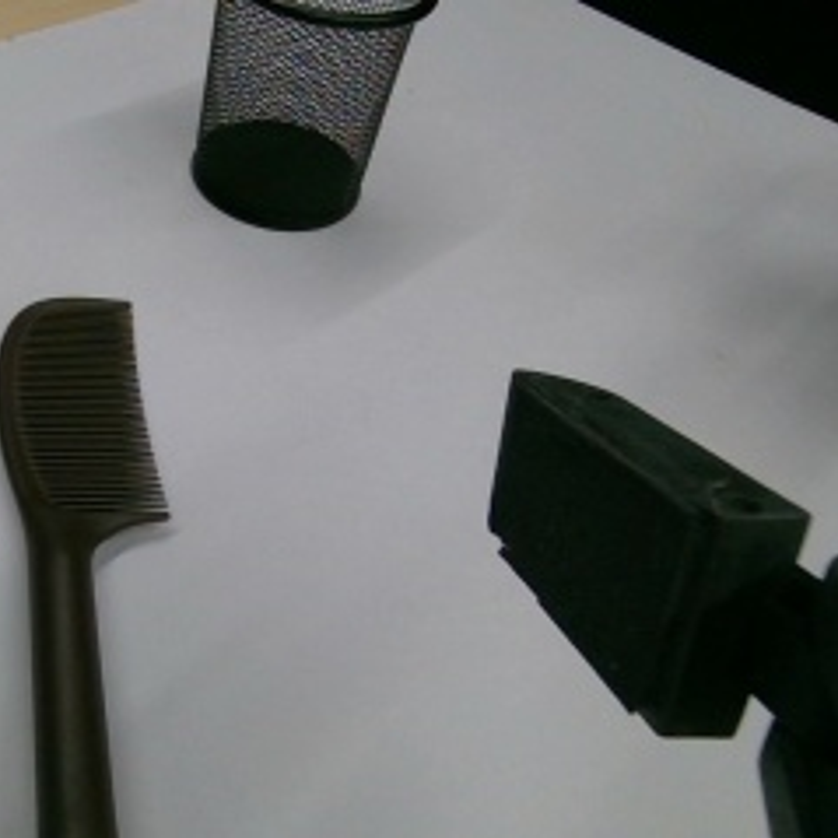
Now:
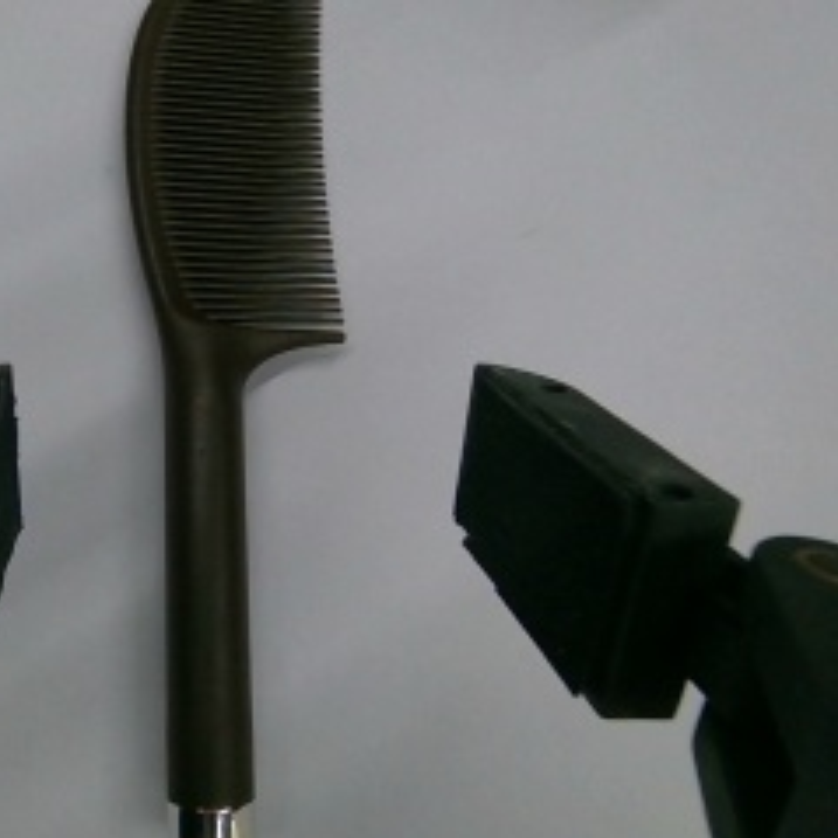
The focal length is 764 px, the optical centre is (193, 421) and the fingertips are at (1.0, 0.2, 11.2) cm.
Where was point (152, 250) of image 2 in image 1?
[15, 463]
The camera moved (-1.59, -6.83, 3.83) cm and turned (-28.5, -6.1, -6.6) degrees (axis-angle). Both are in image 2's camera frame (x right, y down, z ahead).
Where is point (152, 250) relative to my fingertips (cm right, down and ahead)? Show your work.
Same point in image 1: (15, 463)
Lens distortion: small
With the camera's turn undone = (15, 463) rotated by (28.5, 6.1, 6.6) degrees = (105, 44)
Disparity in y = 44 - 250 = -206 px
Pixels from centre = 44 - 421 = -377 px
Depth = (focal length * move down - pixels from centre * move ahead) / disparity = (764 * (-6.83) - (-377) * 3.83) / (-206) = (-5218.12 - (-1443.91)) / (-206) = -3774.21 / (-206) = 18.3 cm
Right of the camera = (x - centre x) * depth / focal length = (152 - 193) * 18.3 / 764 = -1.0 cm
Down from the camera = (y - centre y) * depth / focal length = (250 - 421) * 18.3 / 764 = -4.1 cm
From the fingertips = (right, down, depth) - fingertips = (-1.0, -4.1, 18.3) - (1.0, 0.2, 11.2) = (-2.0, -4.3, 7.1) cm
Is that point where the fingertips would close? no
